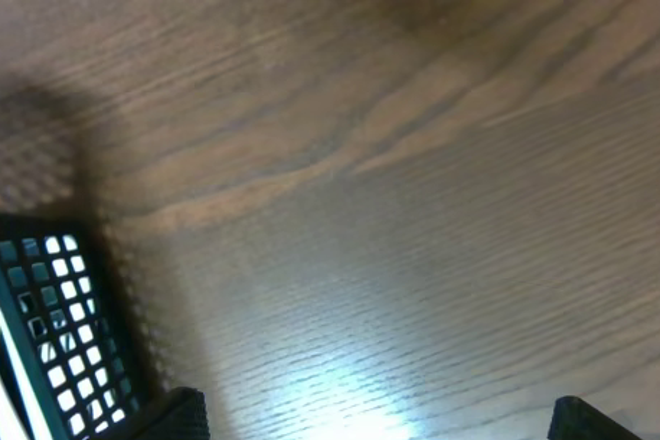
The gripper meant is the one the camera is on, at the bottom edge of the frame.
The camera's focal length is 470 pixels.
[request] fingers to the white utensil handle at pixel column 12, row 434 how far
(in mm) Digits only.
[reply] 297
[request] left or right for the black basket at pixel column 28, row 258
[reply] left
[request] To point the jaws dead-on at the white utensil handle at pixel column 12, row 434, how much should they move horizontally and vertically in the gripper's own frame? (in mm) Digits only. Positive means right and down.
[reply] -221, 143
